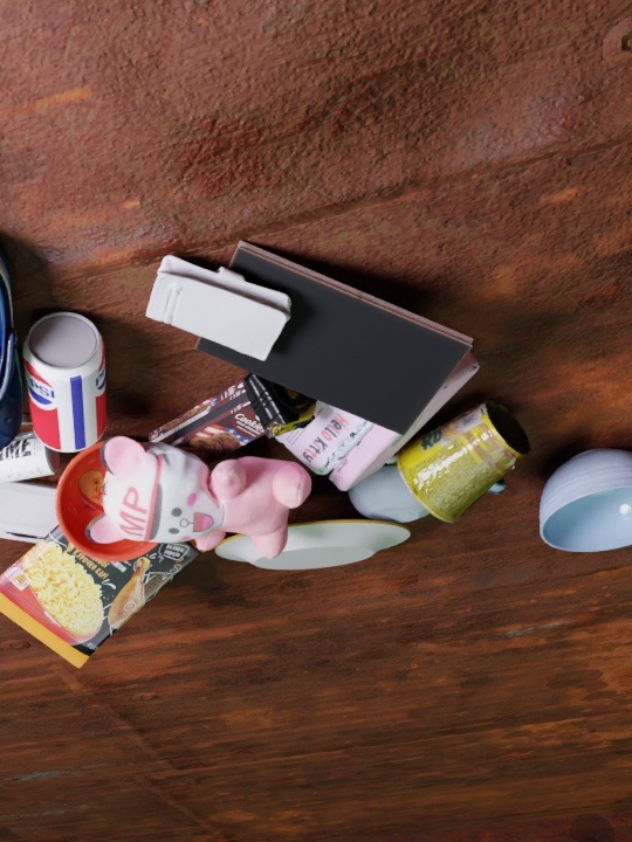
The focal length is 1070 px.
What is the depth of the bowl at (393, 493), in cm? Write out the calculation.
Endpoints: (378, 469), (413, 521)
Real size: about 6.9 cm
Size in the image = sqrt((413 - 378)^2 + (521 - 469)^2) = 63 px
Distance = focal length * real size / size in the image = 1070 * 6.9 / 63 = 117.2 cm
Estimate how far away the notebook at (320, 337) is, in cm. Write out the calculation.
Endpoints: (230, 262), (461, 360)
Real size: about 21.8 cm
Size in the image = sqrt((461 - 230)^2 + (360 - 262)^2) = 251 px
Distance = focal length * real size / size in the image = 1070 * 21.8 / 251 = 92.9 cm
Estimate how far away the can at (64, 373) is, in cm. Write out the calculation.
Endpoints: (62, 311), (67, 452)
Real size: about 12.8 cm
Size in the image = sqrt((67 - 62)^2 + (452 - 311)^2) = 141 px
Distance = focal length * real size / size in the image = 1070 * 12.8 / 141 = 97.1 cm
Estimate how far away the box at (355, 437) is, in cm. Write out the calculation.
Endpoints: (328, 477), (471, 353)
Real size: about 18.4 cm
Size in the image = sqrt((471 - 328)^2 + (477 - 353)^2) = 189 px
Distance = focal length * real size / size in the image = 1070 * 18.4 / 189 = 104.2 cm
